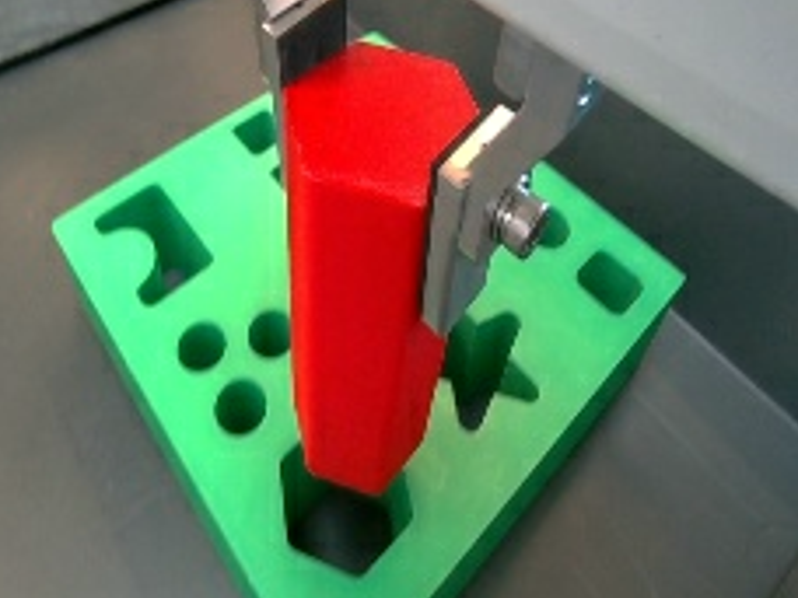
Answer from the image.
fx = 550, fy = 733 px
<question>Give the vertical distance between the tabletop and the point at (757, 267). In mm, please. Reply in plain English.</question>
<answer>It's 41 mm up.</answer>
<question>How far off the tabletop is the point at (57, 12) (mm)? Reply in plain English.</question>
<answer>It's 17 mm up.</answer>
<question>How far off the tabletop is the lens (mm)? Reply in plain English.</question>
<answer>The camera is at 239 mm.</answer>
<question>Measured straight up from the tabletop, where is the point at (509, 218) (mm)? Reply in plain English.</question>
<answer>It's 165 mm up.</answer>
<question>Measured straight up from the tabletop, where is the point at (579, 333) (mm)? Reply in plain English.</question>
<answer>Its height is 48 mm.</answer>
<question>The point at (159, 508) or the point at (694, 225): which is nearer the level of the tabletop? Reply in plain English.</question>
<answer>The point at (159, 508) is lower.</answer>
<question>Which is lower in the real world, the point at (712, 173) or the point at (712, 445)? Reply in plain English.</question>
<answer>The point at (712, 445) is lower.</answer>
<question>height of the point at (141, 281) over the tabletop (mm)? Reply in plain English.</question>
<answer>It's 48 mm up.</answer>
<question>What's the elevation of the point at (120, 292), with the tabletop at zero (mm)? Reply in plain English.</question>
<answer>Its height is 48 mm.</answer>
